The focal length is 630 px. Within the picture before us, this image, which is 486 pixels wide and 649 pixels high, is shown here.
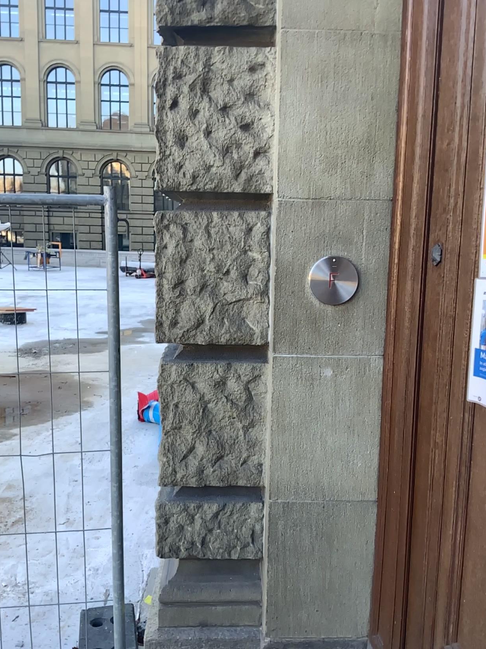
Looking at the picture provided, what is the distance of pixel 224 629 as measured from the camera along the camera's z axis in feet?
7.38

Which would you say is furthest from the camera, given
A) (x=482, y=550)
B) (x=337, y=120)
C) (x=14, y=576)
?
(x=14, y=576)

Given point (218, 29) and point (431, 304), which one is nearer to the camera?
point (431, 304)

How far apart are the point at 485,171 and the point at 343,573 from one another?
1.44 m

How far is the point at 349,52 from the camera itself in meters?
1.94

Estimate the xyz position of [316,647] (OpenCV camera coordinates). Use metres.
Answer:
(0.26, 1.15, 2.23)

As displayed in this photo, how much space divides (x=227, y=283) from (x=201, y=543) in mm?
941

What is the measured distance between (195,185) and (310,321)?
583 millimetres

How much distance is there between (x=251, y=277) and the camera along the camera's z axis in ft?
6.87

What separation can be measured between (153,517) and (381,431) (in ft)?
2.86

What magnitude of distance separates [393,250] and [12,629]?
232 cm

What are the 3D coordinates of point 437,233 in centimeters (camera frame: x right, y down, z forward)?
(55, -26, 176)

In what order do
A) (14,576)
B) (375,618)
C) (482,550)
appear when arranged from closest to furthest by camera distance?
1. (482,550)
2. (375,618)
3. (14,576)

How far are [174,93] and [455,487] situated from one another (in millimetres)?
1452

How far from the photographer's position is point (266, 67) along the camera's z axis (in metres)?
2.00

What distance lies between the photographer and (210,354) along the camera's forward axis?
2.18 m

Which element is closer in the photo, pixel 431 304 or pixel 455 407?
pixel 455 407

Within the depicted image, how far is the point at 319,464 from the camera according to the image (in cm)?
213

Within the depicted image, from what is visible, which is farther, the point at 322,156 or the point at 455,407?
the point at 322,156

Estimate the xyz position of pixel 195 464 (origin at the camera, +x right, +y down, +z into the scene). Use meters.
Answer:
(-0.17, 0.49, 2.19)

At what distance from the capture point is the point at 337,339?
207 cm

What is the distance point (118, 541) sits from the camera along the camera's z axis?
7.85 ft

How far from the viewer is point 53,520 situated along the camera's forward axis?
9.35 feet
